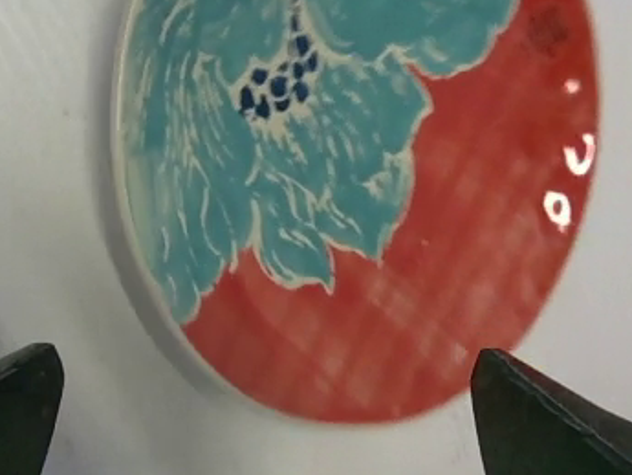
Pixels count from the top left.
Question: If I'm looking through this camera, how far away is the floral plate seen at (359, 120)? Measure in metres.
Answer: Around 0.267 m.

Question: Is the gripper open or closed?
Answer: The gripper is open.

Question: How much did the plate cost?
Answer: Can't tell from the photo.

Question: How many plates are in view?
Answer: One.

